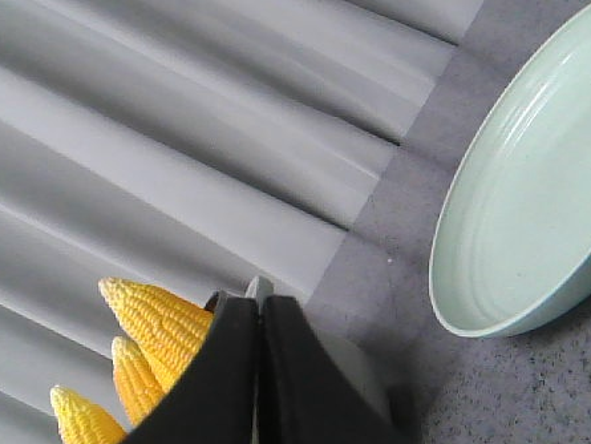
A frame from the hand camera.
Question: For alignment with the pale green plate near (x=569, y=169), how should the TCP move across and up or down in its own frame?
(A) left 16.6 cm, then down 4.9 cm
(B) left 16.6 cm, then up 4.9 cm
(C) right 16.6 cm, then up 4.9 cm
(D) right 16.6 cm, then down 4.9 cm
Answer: (D)

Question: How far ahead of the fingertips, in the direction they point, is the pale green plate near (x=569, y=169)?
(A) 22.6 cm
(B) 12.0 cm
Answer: (A)

